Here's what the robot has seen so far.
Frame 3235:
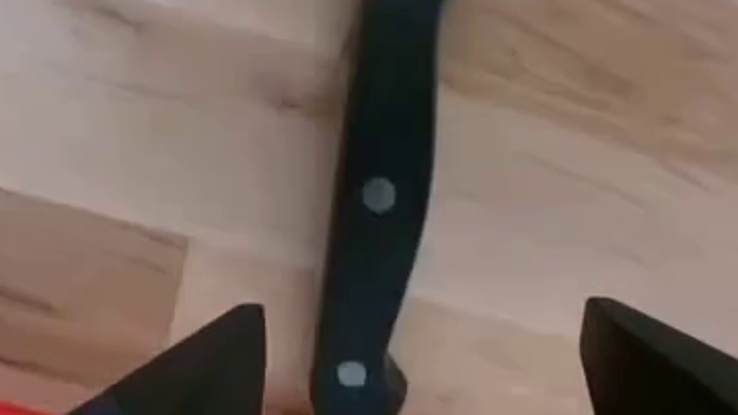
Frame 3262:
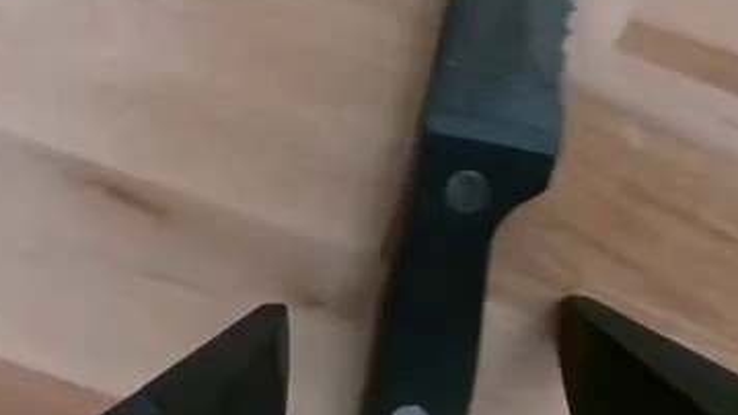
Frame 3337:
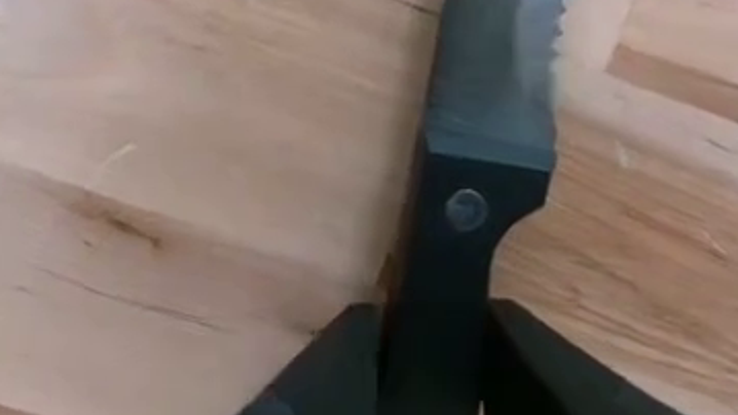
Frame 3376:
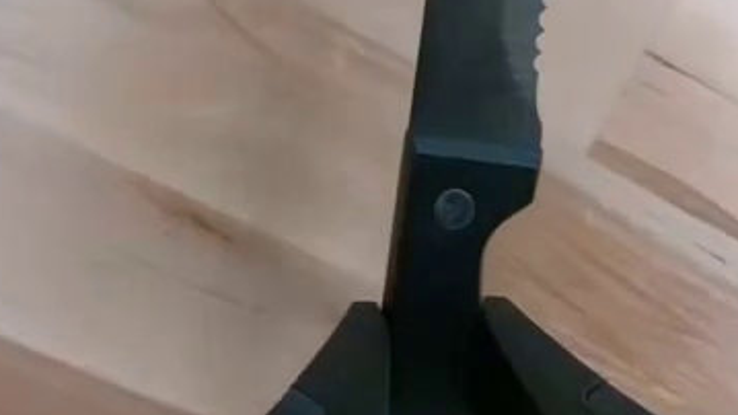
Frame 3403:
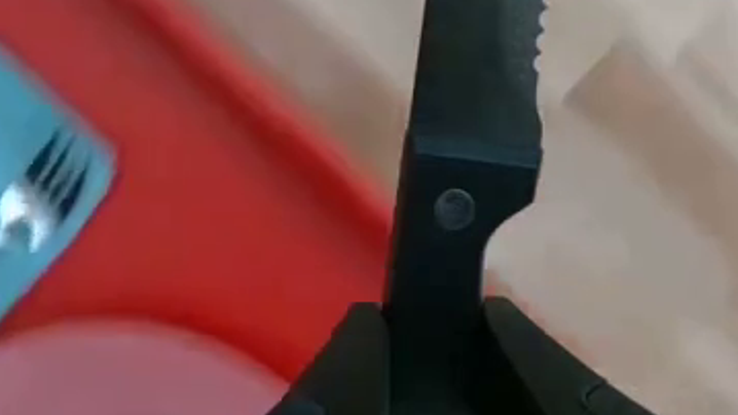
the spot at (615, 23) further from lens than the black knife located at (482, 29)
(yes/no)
Yes
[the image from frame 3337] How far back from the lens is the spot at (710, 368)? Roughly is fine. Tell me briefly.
About 92 millimetres from the camera.
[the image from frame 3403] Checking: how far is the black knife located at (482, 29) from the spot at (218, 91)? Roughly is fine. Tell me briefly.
Close to 213 millimetres.
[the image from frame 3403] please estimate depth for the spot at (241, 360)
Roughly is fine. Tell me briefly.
Looks like 318 millimetres.
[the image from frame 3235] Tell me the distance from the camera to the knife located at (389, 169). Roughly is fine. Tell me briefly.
Close to 122 millimetres.
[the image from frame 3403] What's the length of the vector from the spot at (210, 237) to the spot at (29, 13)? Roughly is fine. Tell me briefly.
Roughly 127 millimetres in a straight line.
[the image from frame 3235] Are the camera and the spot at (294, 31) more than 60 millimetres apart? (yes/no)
Yes
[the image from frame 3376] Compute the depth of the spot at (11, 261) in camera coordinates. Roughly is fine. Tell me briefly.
Maybe 131 millimetres.
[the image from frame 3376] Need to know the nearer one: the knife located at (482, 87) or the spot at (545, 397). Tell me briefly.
Closer: the spot at (545, 397)
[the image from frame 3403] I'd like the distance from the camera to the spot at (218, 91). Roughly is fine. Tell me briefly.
Maybe 291 millimetres.
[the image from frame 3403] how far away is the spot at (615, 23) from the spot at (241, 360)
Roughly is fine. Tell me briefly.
About 225 millimetres apart.
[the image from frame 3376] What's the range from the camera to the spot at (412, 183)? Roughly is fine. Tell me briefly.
About 96 millimetres.
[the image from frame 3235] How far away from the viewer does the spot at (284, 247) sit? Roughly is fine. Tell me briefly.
Maybe 140 millimetres.
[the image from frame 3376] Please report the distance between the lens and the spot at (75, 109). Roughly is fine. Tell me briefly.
I'd say 126 millimetres.
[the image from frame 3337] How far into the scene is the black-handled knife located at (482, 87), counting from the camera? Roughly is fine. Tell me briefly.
Roughly 82 millimetres.
